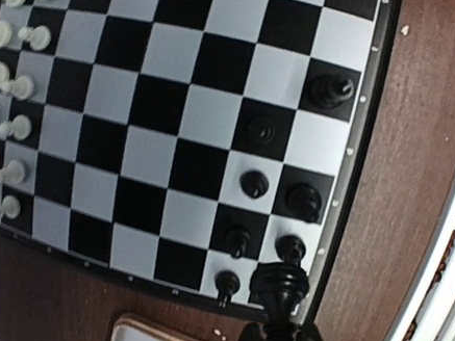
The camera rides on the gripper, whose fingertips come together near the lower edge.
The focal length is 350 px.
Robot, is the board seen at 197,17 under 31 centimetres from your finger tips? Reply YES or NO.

YES.

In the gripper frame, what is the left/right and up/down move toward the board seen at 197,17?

4.9 centimetres left, 8.3 centimetres up.

